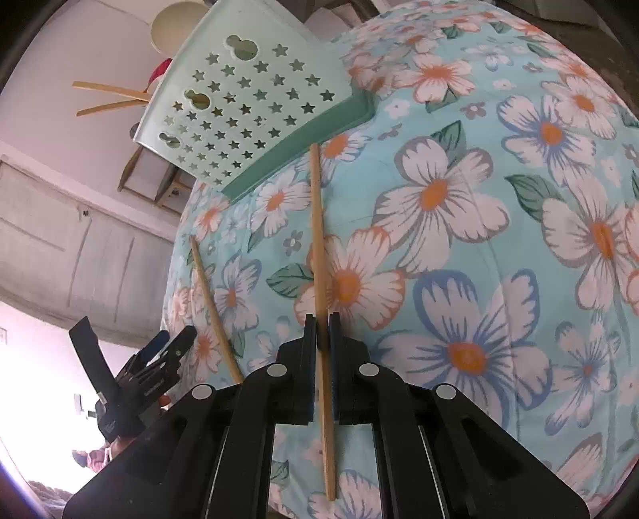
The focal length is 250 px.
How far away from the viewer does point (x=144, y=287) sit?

56.8in.

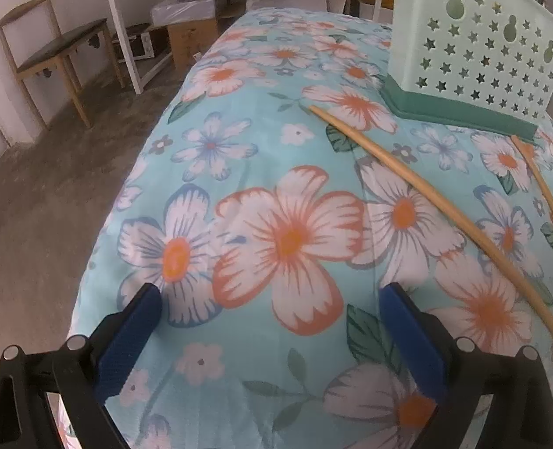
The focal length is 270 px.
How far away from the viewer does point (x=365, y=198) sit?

4.9in.

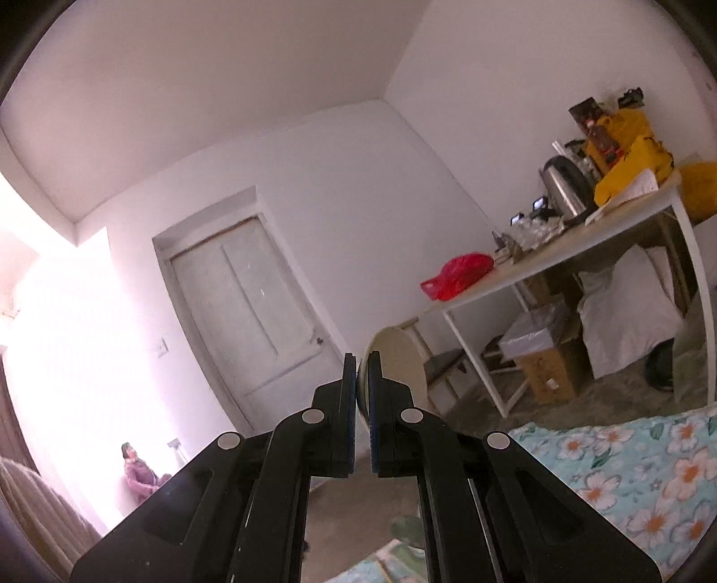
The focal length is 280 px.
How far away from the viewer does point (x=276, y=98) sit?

68.1in.

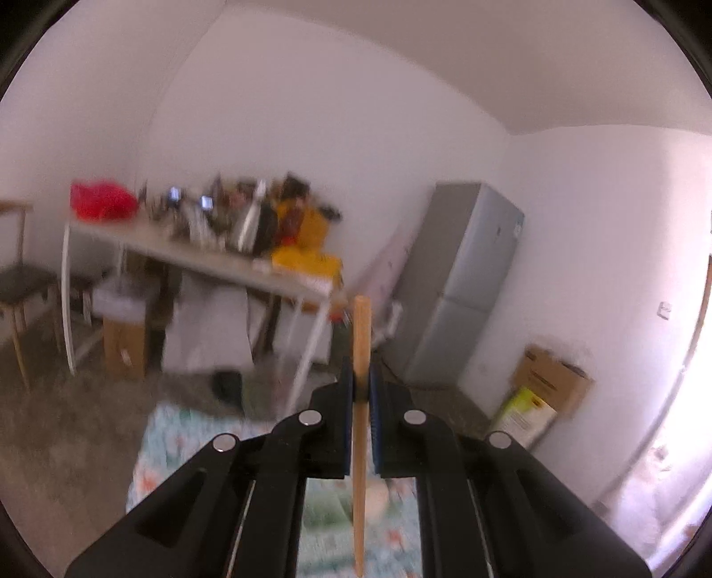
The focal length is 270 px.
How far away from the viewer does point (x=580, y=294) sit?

54.7in.

